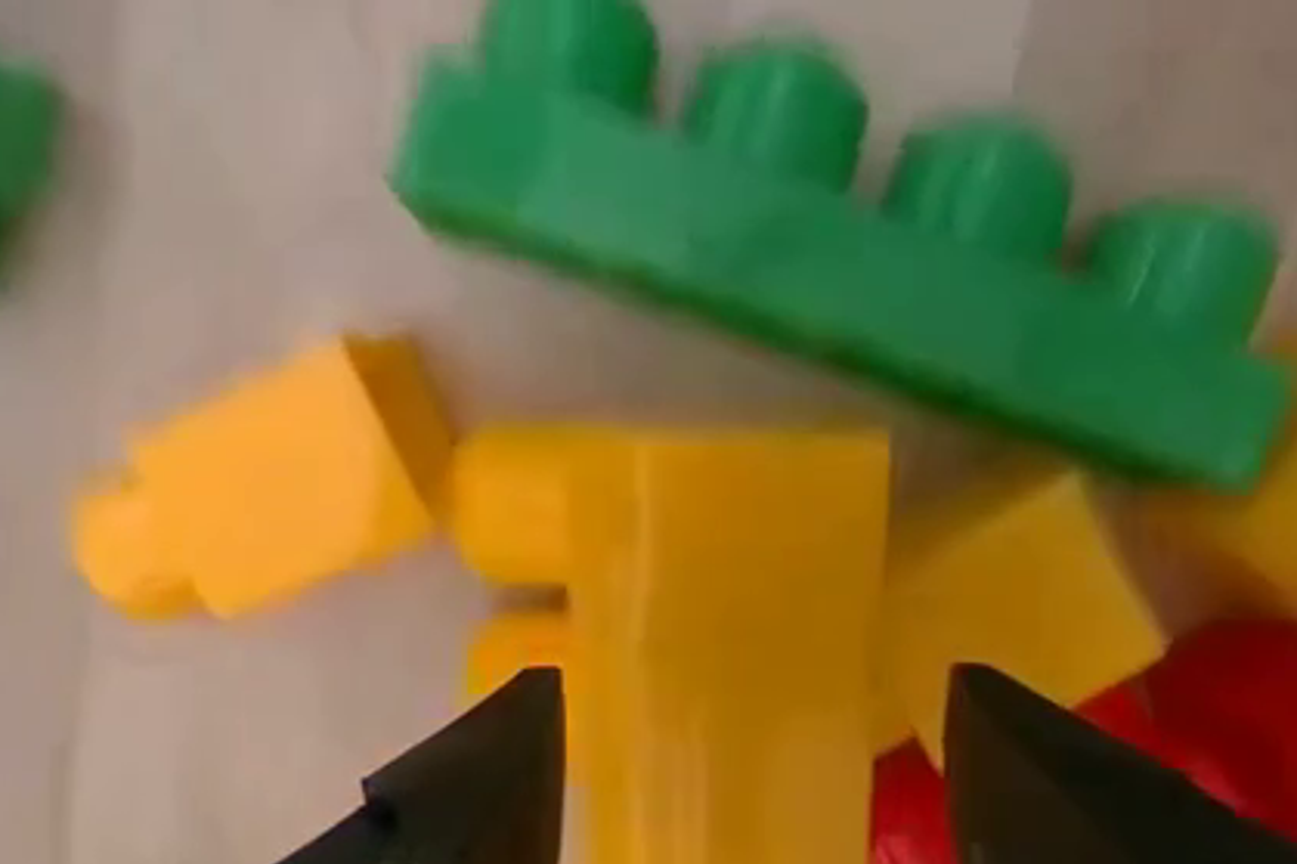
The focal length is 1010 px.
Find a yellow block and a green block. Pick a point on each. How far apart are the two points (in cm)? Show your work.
Yellow block: at (277, 490), depth ≈ 14.5 cm
Green block: at (710, 218), depth ≈ 13.2 cm
Gap in the image plane ≈ 7.1 cm
Depth gap = 14.5 - 13.2 = 1.3 cm
Straight-line distance = √(gap in the image plane² + depth gap²) = √(7.1² + 1.3²) = 7.2 cm
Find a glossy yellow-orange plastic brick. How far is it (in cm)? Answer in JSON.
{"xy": [728, 521], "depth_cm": 10.9}
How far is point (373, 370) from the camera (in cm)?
14.6
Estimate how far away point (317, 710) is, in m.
0.185
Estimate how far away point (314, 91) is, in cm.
15.9
